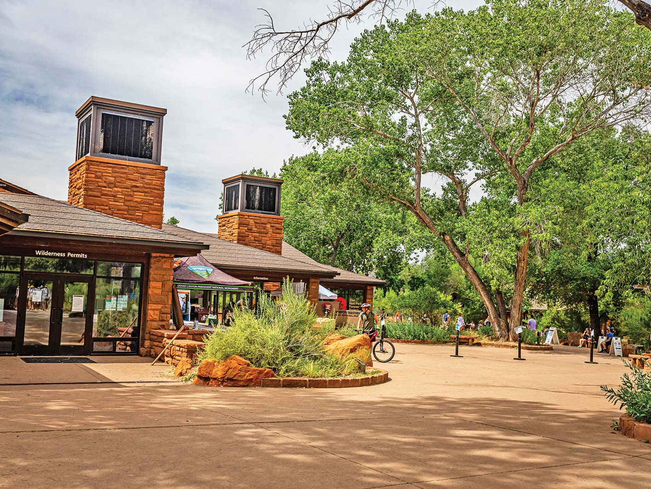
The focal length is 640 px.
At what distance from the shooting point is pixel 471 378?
554 inches

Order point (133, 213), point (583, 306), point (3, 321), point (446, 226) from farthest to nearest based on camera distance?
point (583, 306)
point (446, 226)
point (133, 213)
point (3, 321)

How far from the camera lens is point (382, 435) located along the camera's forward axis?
6811 millimetres

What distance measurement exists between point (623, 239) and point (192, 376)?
738 inches

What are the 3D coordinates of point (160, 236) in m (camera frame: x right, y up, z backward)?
(-4.05, 0.19, -15.59)

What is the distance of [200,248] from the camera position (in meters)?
15.8

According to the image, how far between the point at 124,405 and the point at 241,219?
65.1 feet

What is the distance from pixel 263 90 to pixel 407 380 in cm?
657

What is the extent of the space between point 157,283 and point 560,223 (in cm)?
2042

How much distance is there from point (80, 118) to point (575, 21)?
1800 centimetres

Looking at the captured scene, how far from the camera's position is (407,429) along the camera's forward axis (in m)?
7.24

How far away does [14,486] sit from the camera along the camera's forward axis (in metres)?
4.31

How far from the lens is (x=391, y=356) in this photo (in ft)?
58.5

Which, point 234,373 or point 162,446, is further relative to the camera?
point 234,373

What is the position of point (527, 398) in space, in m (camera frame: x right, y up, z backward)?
(3.37, -2.58, -10.79)

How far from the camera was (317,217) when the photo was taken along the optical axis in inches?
1796

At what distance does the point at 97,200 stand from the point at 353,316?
14.3 meters

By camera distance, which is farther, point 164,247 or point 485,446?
point 164,247

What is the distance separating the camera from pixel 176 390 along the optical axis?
33.6 ft

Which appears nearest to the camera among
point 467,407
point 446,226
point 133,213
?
point 467,407

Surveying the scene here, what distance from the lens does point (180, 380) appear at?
457 inches

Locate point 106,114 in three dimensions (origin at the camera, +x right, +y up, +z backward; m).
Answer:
(-6.46, 3.82, -18.76)

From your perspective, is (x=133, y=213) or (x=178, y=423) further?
(x=133, y=213)
